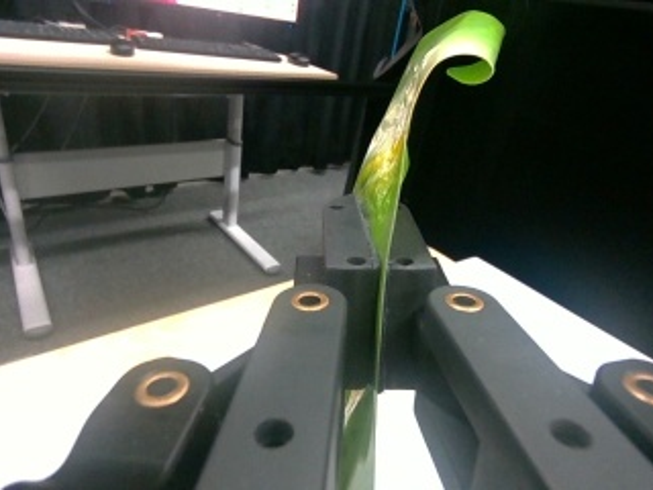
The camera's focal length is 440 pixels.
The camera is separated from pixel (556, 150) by 102.5 centimeters.
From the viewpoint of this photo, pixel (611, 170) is 93.5 centimeters away.
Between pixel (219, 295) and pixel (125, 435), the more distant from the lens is pixel (219, 295).
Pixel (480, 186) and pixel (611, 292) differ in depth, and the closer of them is pixel (611, 292).
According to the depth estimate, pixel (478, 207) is 121.6 centimeters from the camera.
